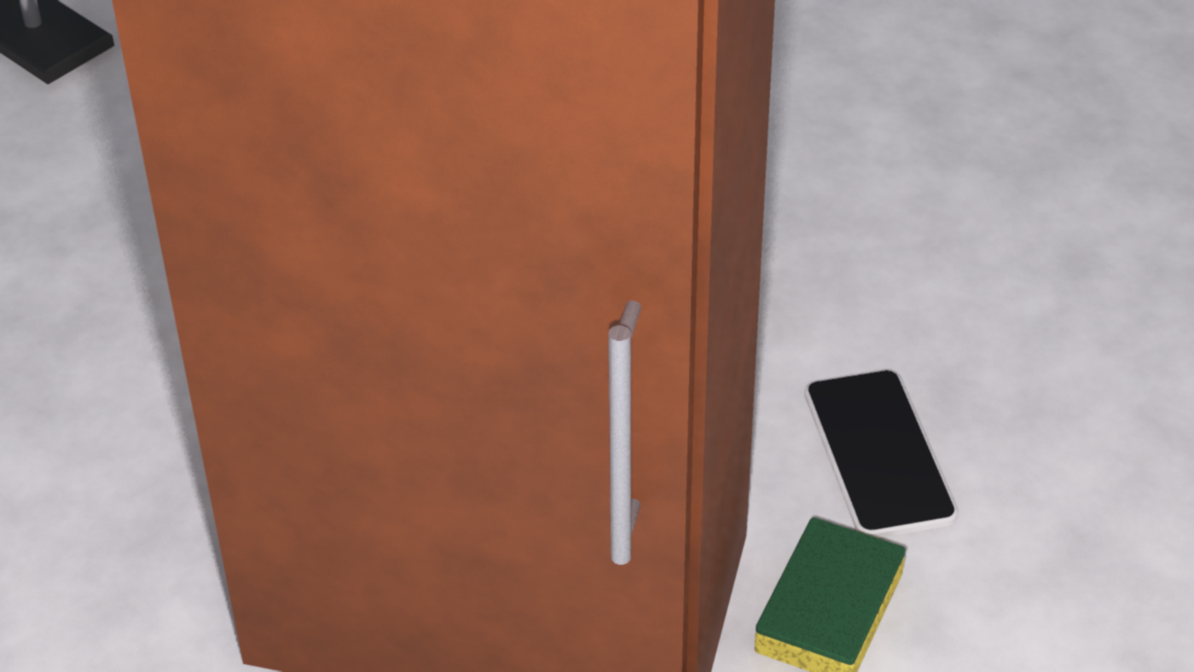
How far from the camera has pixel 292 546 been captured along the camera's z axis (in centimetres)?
134.1

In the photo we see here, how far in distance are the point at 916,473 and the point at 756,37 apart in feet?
1.56

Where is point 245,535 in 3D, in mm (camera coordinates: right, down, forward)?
(-208, 118, 1346)

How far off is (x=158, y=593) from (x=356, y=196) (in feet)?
1.51

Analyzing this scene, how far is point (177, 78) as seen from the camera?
110.3cm

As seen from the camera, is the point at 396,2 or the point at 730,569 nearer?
the point at 396,2

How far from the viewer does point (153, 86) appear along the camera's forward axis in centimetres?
111.1

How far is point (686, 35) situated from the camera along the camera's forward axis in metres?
1.01

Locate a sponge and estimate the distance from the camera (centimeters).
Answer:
(829, 599), 144.1 centimeters

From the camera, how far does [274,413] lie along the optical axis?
1.26 m

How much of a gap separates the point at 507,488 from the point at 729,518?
7.57 inches

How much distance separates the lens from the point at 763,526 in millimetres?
1520

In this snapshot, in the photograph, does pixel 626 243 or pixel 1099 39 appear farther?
pixel 1099 39

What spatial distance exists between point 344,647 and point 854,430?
15.54 inches

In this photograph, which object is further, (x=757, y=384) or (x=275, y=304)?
(x=757, y=384)

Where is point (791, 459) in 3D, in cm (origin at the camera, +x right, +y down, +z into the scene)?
(13.3, 8.5, 156.3)

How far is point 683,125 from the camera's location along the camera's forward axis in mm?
1047

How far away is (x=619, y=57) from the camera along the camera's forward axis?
3.374 ft
